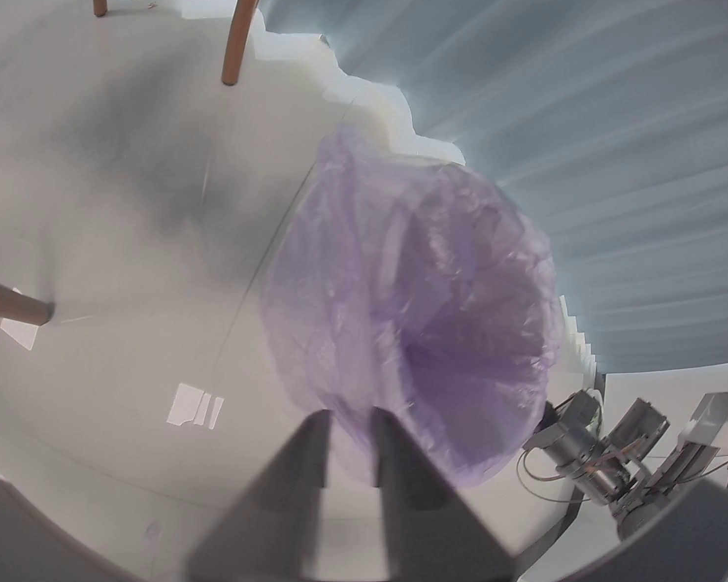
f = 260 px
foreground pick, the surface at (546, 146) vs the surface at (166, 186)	the surface at (166, 186)
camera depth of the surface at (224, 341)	27.5 cm
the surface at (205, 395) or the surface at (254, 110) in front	the surface at (205, 395)
